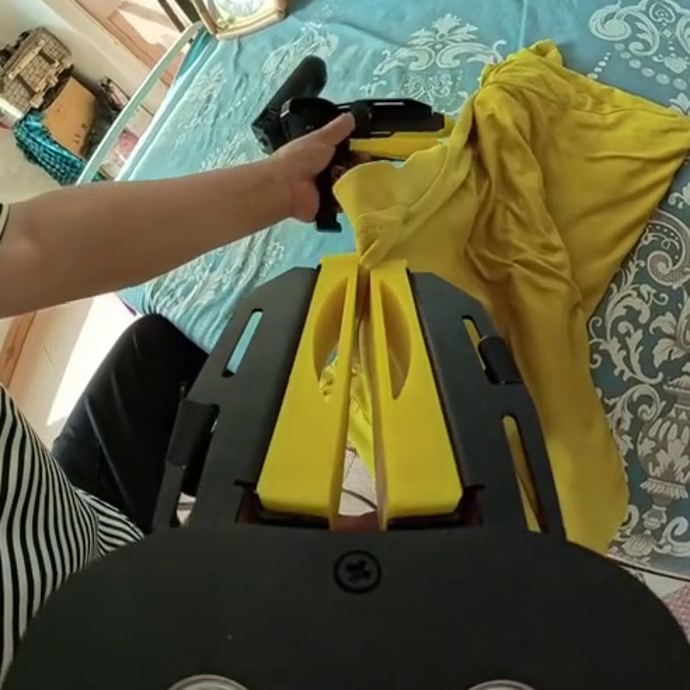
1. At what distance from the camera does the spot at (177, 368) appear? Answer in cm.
Estimated at 74.5 centimetres.
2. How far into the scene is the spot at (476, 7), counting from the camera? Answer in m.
Estimated at 0.593 metres.
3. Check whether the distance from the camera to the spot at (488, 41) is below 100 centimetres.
Yes.
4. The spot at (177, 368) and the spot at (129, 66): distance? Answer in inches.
The distance is about 101.4 inches.
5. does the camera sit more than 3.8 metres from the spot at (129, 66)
No.
